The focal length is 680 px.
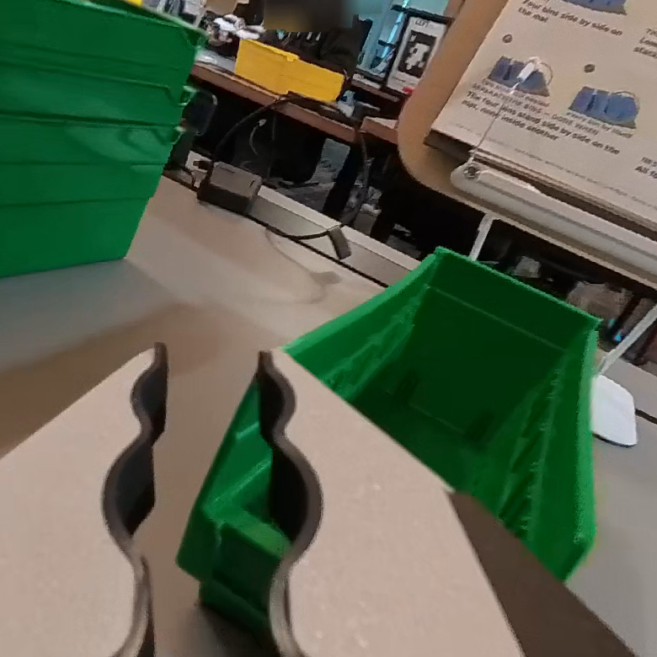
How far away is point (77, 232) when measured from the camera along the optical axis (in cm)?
44.2

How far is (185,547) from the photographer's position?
0.710ft

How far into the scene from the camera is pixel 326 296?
62.7cm

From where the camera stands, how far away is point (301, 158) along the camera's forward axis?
216.4 centimetres

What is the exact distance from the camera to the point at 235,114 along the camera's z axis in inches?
85.28

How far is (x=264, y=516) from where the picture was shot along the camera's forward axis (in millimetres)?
241

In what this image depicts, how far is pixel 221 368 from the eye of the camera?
16.44 inches
